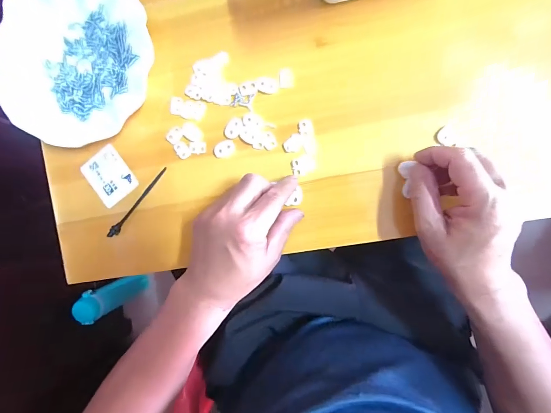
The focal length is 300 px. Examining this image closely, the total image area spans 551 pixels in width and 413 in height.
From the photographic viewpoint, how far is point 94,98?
1.136 feet

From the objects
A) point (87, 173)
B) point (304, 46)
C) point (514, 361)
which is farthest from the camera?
point (87, 173)

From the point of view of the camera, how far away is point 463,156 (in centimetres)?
24.6

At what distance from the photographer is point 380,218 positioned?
32.5 centimetres

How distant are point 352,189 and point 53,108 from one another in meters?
0.354

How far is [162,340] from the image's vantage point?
290 mm

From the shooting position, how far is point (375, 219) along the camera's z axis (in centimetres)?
32.2

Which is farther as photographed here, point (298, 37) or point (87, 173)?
point (87, 173)

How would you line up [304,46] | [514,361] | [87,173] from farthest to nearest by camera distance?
[87,173], [304,46], [514,361]

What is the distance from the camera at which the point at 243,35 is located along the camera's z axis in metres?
0.328

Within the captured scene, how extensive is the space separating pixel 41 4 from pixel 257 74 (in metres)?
0.253

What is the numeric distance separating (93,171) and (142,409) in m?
0.258

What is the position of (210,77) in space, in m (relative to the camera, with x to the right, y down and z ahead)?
(-0.071, -0.142, 0.333)

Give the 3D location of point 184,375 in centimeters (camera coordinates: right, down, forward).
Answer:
(-9.1, 17.0, 30.6)

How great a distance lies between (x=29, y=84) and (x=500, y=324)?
540mm

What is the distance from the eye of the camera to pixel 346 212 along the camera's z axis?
13.17 inches

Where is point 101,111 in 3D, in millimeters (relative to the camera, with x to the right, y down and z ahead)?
(-196, -107, 343)

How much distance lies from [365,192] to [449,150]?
0.092 m

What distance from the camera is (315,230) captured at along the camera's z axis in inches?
13.47

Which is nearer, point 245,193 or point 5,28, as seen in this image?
point 245,193

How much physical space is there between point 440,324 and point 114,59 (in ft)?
1.601

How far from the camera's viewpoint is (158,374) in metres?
0.291
